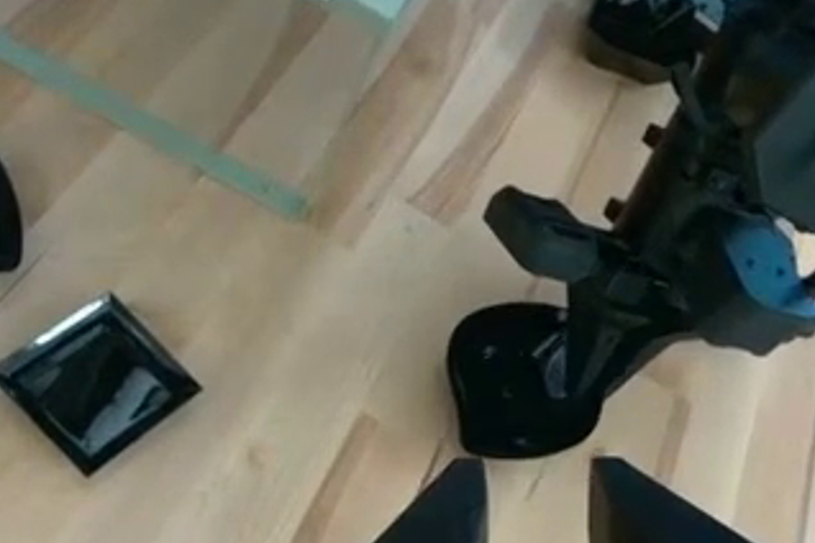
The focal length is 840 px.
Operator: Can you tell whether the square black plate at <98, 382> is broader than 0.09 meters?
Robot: No
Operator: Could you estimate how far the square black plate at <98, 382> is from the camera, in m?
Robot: Roughly 0.361 meters
